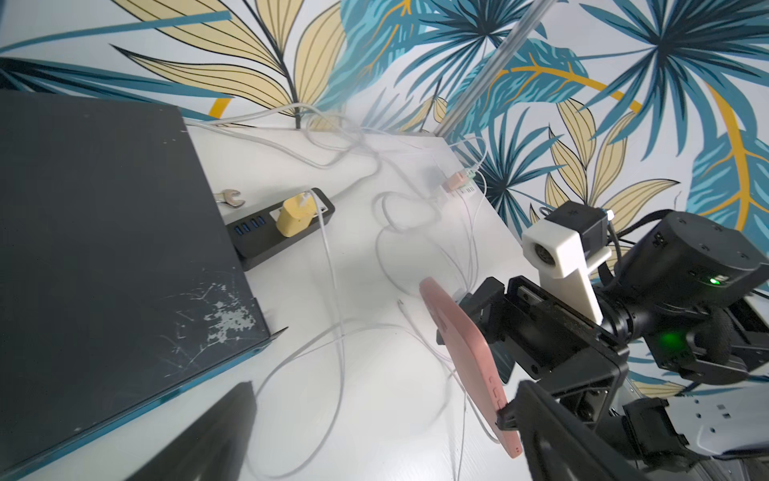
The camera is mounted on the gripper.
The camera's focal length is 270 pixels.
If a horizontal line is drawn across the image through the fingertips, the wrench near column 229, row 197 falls above it.
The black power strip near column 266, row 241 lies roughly 28.3 centimeters from the fingertips.
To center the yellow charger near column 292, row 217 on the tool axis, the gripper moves 10.9 centimeters to the left and 3.6 centimeters down.
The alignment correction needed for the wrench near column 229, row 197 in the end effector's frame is 20.8 centimeters to the left and 2.8 centimeters down.
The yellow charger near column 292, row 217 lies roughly 26.3 centimeters from the fingertips.
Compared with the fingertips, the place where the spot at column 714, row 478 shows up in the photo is lower.
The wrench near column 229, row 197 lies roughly 35.5 centimeters from the fingertips.
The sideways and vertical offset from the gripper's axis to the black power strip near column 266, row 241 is 14.5 centimeters to the left and 6.5 centimeters down.
